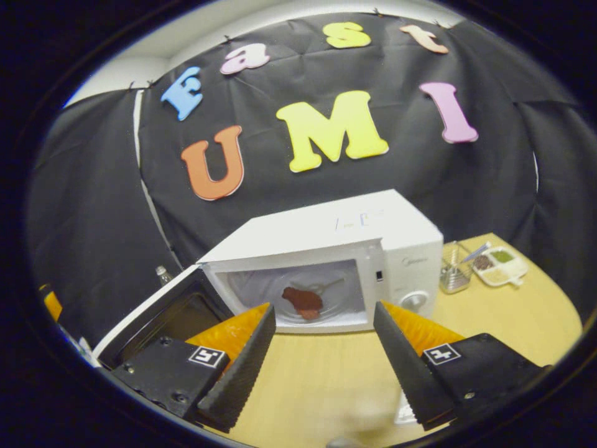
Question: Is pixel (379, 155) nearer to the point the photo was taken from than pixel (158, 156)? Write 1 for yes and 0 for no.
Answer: 1

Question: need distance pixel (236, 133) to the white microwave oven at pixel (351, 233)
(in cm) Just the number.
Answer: 67.4

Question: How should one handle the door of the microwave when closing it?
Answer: One should push the door gently along its hinged path until it latches, keeping the opening clear of obstructions.

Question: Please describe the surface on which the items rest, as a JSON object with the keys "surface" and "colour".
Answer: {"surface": "table", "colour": "light yellowish wood"}

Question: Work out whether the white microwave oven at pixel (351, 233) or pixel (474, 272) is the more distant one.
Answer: pixel (474, 272)

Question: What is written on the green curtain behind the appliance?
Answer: The curtain is black rather than green, and the letters on it spell "Fast UMI".

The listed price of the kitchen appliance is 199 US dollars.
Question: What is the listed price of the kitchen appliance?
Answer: The listed price of the kitchen appliance is 199 US dollars.

